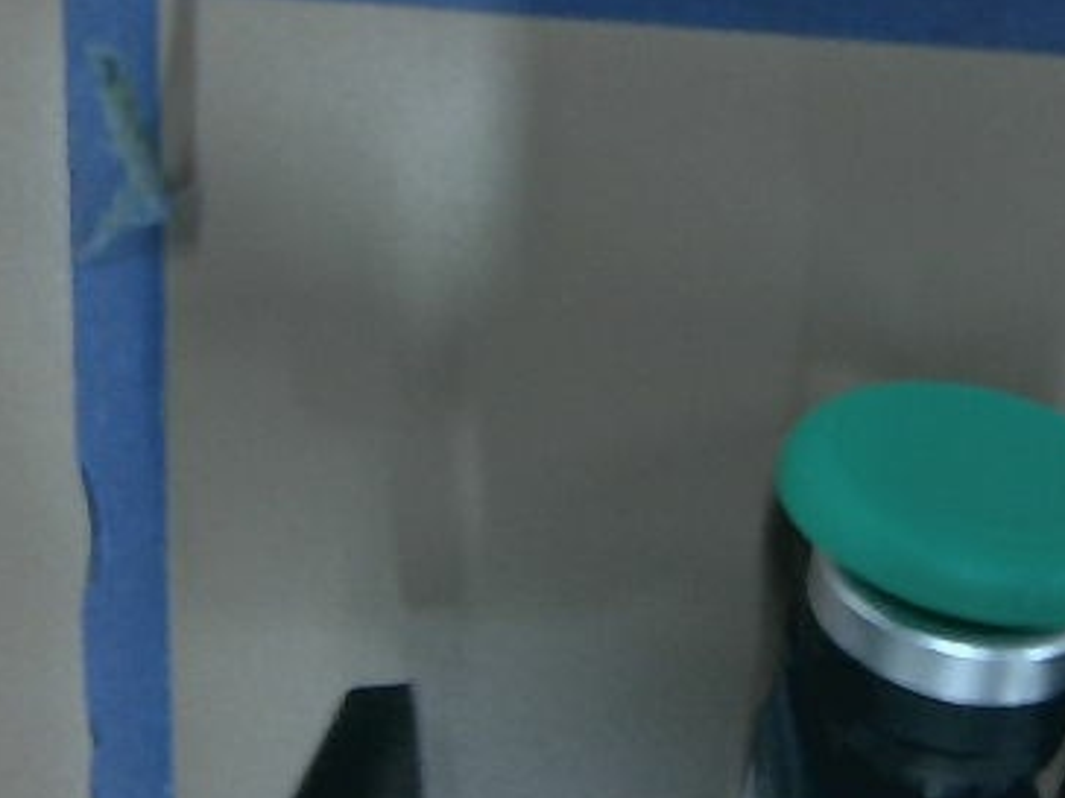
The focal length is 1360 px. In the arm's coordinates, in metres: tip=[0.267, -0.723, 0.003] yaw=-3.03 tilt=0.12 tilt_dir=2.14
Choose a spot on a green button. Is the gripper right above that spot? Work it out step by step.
Green button: pixel (975, 504)
Where the gripper would land: (792, 719)
Error right in the image ≈ 0.016 m
Error up in the image ≈ 0.036 m
Image right, in the arm's axes = (cos(yaw), sin(yaw)) = (cos(-3.03), sin(-3.03)) = (-0.994, -0.111)
Image up, in the arm's axes = (-sin(yaw), cos(yaw)) = (0.111, -0.994)
Move = error right × image right + error up × image up = 0.016 × (-0.994, -0.111) + 0.036 × (0.111, -0.994) = (-0.012, -0.038) m
New position = tip + move = (0.267, -0.723) + (-0.012, -0.038) = (0.255, -0.761) m
Distance to move = √((-0.012)² + (-0.038)²) = 0.040 m
Lined up (within 0.02 m)? 0.040 ≥ 0.02, so no
